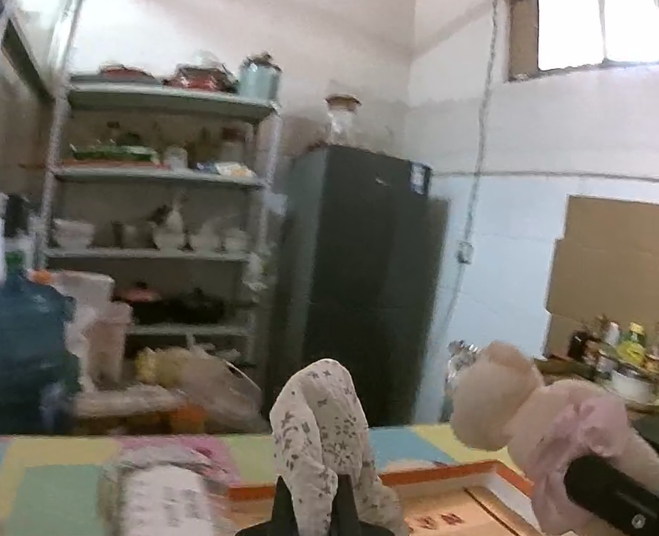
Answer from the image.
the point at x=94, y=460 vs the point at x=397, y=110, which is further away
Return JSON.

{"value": "point at x=397, y=110"}

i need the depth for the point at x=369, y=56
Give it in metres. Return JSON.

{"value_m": 2.64}

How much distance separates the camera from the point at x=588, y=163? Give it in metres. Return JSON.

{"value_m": 1.59}

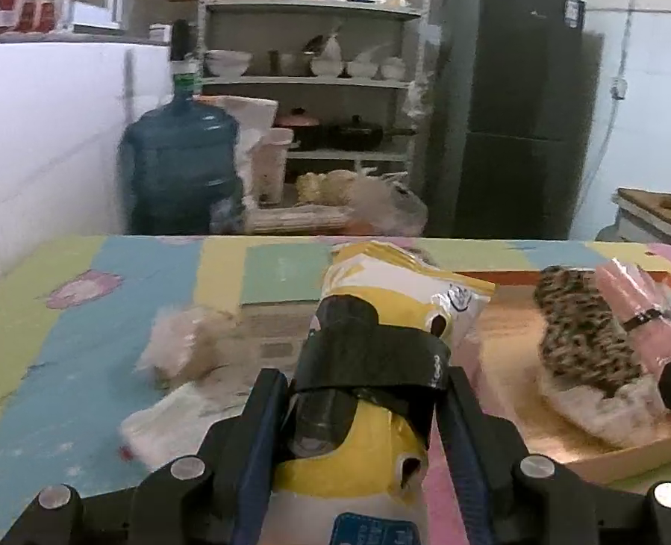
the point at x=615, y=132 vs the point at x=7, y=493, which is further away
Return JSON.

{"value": "point at x=615, y=132"}

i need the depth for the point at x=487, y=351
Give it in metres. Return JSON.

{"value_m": 0.35}

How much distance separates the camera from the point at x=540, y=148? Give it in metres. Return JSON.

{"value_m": 1.98}

